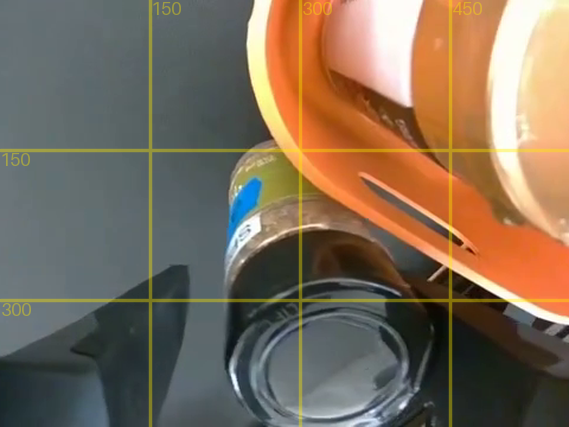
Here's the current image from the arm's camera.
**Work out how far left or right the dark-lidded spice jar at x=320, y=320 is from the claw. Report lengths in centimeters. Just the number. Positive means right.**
0.2

